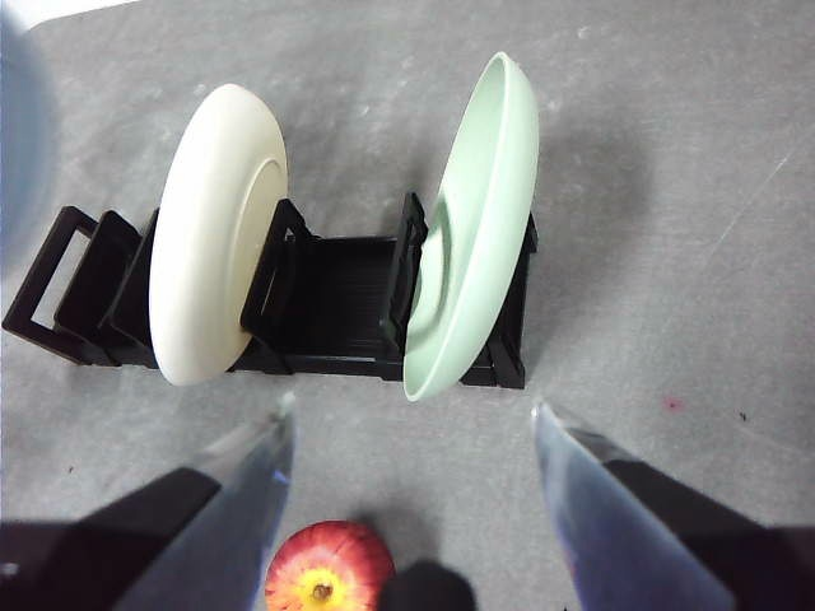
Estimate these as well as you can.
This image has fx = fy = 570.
Which half of the photo should I crop off to keep the plate at 227,178, right or left? right
Would the plate at 227,178 be in the half of this photo touching the neighbouring image if the neighbour went on the left? yes
